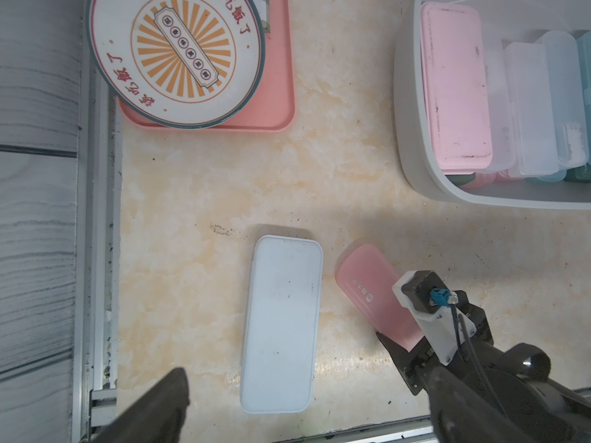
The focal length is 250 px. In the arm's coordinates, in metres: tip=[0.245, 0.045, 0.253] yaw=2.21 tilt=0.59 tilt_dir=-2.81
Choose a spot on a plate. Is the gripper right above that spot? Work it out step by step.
Plate: pixel (180, 52)
Where the gripper would land: (265, 293)
Offset right in the image ≈ -0.111 m
Offset up in the image ≈ 0.287 m
Image right, in the arm's axes = (cos(yaw), sin(yaw)) = (cos(2.21), sin(2.21)) = (-0.597, 0.803)
Image up, in the arm's axes = (-sin(yaw), cos(yaw)) = (-0.803, -0.597)
Move = offset right × image right + offset up × image up = -0.111 × (-0.597, 0.803) + 0.287 × (-0.803, -0.597) = (-0.164, -0.260) m
Goal = tip + move = (0.245, 0.045) + (-0.164, -0.260) = (0.081, -0.215) m
Distance to move = √((-0.164)² + (-0.260)²) = 0.307 m
Lined up (within 0.02 m)? 0.307 ≥ 0.02, so no
